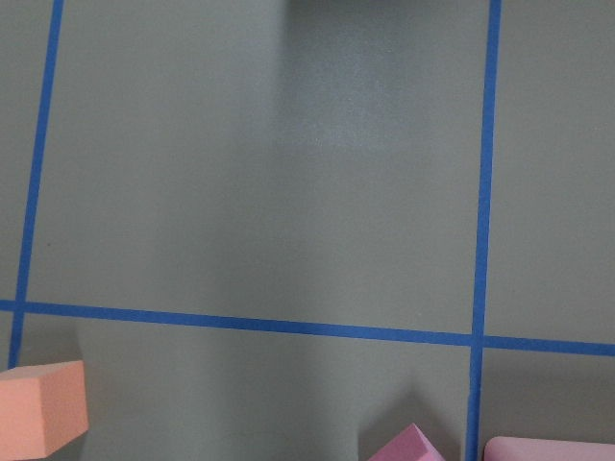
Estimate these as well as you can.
What's the distance from my viewpoint to the spot at (312, 62)? No need to be exact. Answer in a sentence. Answer: The spot at (312, 62) lies at roughly 397 mm from the camera.
Estimate the real-world distance between the spot at (387, 274) and the spot at (393, 280). No need to be exact. Answer in a sentence. Answer: The segment joining the spot at (387, 274) and the spot at (393, 280) has a length of 7 mm.
From the camera, how far is the spot at (393, 280)? No need to be exact. Answer in a sentence. Answer: Seen from the camera, the spot at (393, 280) lies at a depth of 380 mm.
Can you tell if the spot at (149, 415) is more than 210 mm away from the camera? Answer: yes
How far back from the lens is the spot at (387, 274)? No need to be exact. Answer in a sentence. Answer: The range from the camera to the spot at (387, 274) is 380 mm.
Along the viewing direction, how far away is the spot at (289, 439)? No need to be exact. Answer in a sentence. Answer: The distance from the camera to the spot at (289, 439) is 376 mm.
How much distance separates the camera from the spot at (68, 232)? No need to be exact. Answer in a sentence. Answer: The spot at (68, 232) is at a depth of 399 mm.
